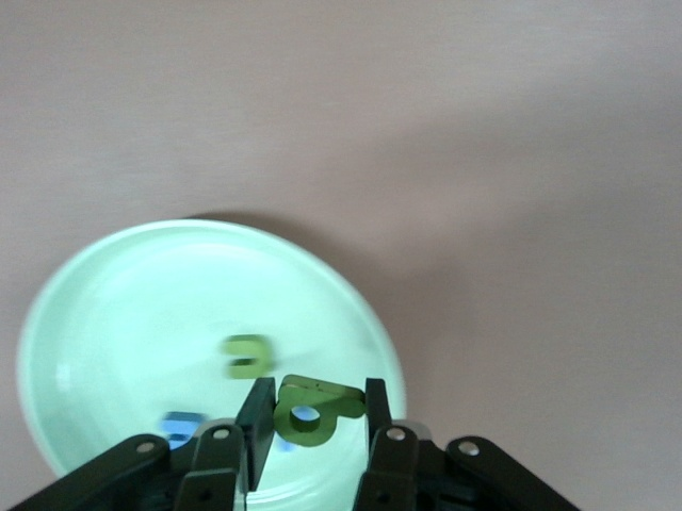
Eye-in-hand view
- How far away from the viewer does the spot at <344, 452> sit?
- 239 mm
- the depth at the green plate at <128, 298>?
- 226 mm
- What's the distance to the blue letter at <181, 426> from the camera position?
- 239 mm
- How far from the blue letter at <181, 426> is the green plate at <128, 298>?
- 81 mm
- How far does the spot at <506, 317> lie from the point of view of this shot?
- 226 mm
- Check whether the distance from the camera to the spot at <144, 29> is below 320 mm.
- Yes
